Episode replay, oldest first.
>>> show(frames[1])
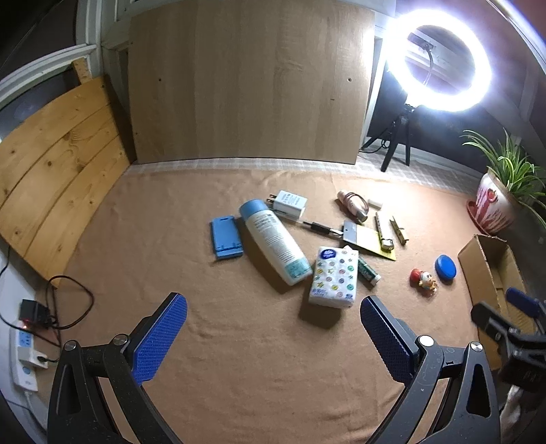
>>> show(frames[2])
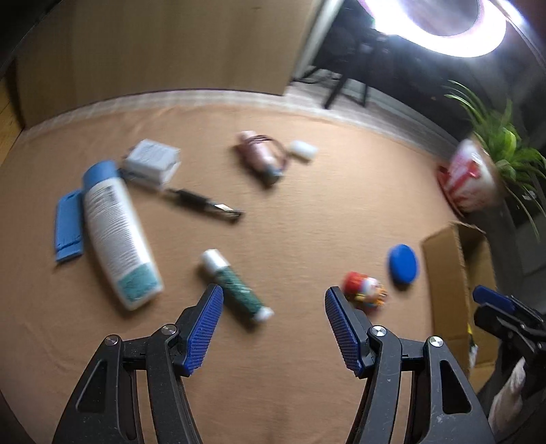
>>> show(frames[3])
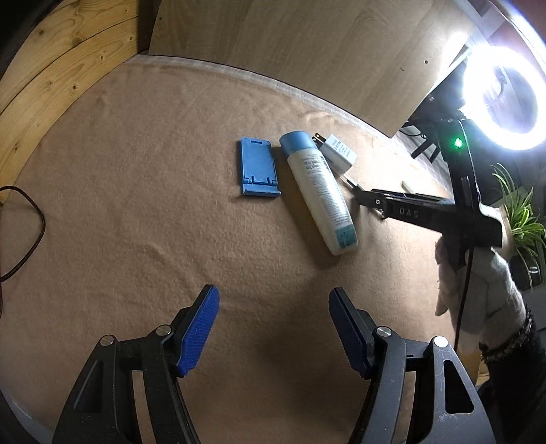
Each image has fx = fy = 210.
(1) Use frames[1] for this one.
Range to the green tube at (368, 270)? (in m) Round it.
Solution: 0.28
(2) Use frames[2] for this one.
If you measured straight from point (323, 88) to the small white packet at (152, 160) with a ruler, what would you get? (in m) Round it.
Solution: 0.41
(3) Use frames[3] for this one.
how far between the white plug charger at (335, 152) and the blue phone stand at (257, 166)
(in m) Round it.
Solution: 0.11
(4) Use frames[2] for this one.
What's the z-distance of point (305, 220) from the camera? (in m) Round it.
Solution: 0.23
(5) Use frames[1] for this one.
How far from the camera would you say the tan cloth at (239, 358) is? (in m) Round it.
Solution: 0.21
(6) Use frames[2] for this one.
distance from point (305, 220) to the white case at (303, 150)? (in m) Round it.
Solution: 0.10
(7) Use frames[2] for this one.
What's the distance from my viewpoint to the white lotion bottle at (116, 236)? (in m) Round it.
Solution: 0.14
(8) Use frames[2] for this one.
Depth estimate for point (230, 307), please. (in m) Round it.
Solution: 0.17
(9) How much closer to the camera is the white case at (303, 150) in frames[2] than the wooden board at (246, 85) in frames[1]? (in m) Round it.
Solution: 0.15
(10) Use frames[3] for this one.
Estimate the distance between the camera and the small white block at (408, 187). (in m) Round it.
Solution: 0.34
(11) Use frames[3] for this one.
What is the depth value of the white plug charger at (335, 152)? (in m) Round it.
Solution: 0.26
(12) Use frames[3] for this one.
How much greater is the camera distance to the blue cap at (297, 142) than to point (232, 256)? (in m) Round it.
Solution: 0.04
